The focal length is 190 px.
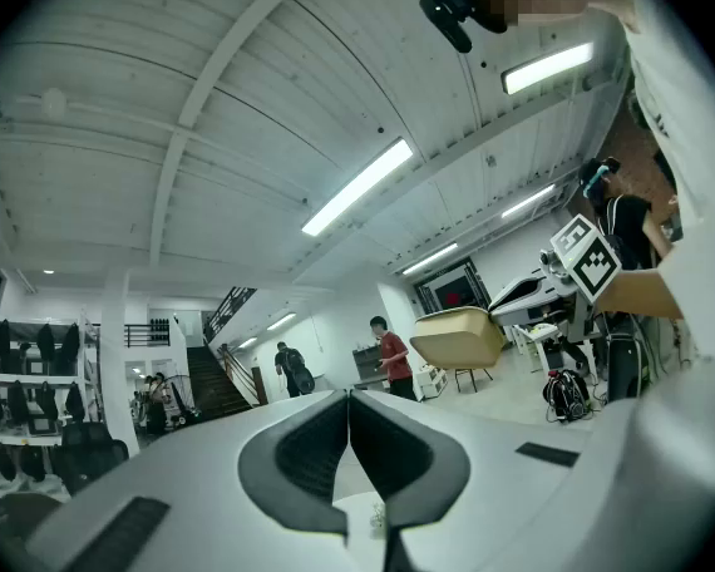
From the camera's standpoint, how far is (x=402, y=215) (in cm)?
291.8

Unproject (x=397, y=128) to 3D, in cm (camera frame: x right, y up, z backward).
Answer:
(39.7, 151.4, -152.4)

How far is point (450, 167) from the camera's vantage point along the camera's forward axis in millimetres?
2117

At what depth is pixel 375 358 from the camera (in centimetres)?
368.0

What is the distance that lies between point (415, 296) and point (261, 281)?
429.9cm

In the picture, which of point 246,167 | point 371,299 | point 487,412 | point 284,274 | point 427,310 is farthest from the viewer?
point 427,310

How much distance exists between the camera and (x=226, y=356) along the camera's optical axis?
15.599 feet

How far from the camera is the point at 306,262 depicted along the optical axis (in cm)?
304.8

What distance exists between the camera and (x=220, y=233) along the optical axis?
1931 mm

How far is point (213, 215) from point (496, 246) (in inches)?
249.19

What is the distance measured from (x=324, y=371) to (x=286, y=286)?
7.902ft

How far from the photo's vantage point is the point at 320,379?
13.986 feet

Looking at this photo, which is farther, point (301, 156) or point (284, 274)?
point (284, 274)

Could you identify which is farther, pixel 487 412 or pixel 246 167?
pixel 487 412

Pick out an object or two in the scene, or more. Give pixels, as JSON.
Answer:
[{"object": "container", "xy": [458, 338]}]

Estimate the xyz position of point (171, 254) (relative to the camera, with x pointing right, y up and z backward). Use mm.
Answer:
(-2389, 446, -1798)

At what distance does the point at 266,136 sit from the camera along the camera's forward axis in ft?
4.016

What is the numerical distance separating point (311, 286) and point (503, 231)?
5.103 metres
